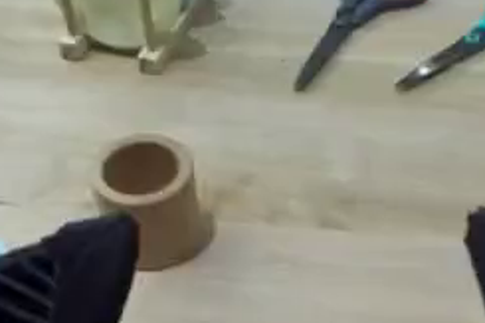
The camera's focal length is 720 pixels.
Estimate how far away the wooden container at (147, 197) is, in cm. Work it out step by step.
Physical size ≈ 7.9 cm
Edge pixels: (130, 137), (175, 264)
Size in the image = √((175 - 130)² + (264 - 137)²) = 135 px
Distance from the camera = focal length · physical size / size in the image = 720 · 7.9 / 135 = 42.1 cm
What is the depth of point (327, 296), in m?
0.420
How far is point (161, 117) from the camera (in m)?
0.531
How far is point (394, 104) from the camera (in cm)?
54.6
